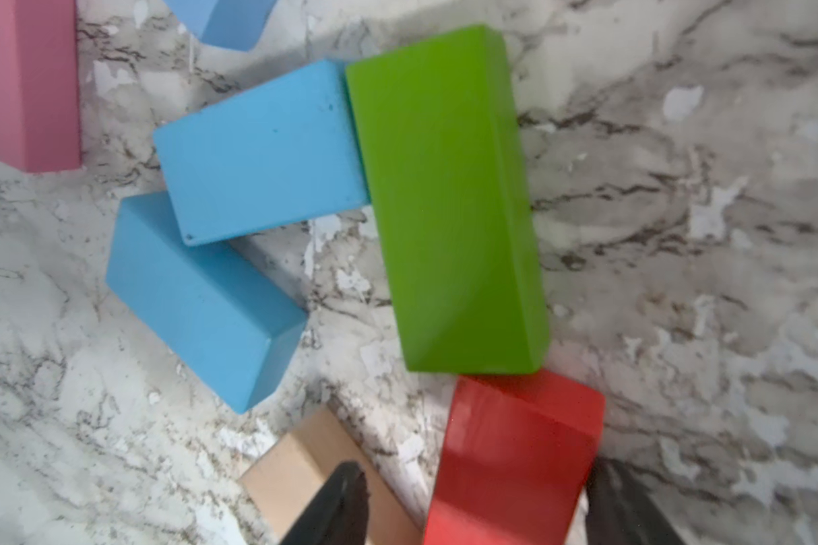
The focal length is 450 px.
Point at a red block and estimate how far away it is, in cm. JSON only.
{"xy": [523, 433], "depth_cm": 8.9}
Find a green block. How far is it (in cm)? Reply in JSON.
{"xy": [433, 108], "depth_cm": 8.2}
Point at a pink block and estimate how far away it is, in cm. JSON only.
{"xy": [15, 4], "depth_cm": 12.2}
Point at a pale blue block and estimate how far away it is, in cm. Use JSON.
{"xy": [263, 164], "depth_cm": 10.1}
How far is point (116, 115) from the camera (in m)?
0.137
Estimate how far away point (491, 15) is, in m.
0.090
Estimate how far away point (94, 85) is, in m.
0.139
